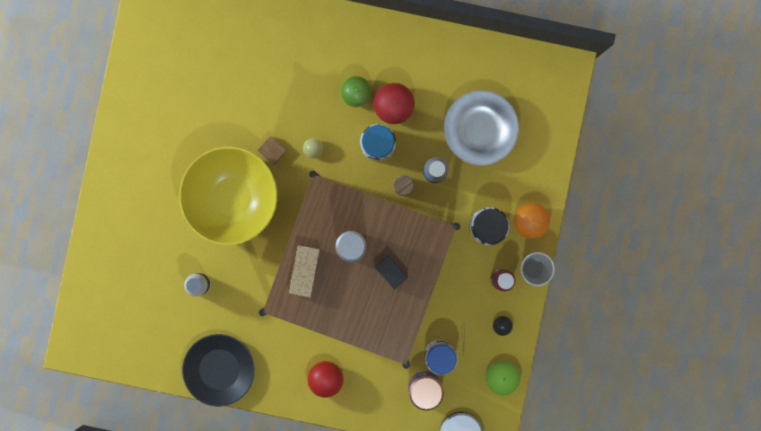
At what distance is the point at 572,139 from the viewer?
3.199m

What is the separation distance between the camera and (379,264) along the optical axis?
9.369 ft

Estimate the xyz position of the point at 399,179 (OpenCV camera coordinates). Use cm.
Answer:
(3.7, -7.1, 313.0)

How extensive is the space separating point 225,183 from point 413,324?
1.785 feet

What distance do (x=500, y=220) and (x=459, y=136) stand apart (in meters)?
0.203

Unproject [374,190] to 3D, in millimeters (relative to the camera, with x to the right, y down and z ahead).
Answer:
(-12, -49, 3198)

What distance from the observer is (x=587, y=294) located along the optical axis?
390.9cm

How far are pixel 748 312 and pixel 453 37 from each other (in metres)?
1.186

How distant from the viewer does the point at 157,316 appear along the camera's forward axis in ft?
10.483

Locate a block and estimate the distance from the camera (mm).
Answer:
(390, 272), 2856 mm

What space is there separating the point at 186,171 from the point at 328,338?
43.3 cm

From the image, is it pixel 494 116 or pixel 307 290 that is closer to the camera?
pixel 307 290

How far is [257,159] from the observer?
3.133 m

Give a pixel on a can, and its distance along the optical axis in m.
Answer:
(351,246), 2.751 m

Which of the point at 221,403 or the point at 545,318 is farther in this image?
the point at 545,318

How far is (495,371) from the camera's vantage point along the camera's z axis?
3.139m

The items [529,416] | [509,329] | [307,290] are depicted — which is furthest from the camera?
[529,416]

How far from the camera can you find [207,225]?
10.393 feet

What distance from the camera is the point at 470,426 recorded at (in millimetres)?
3158
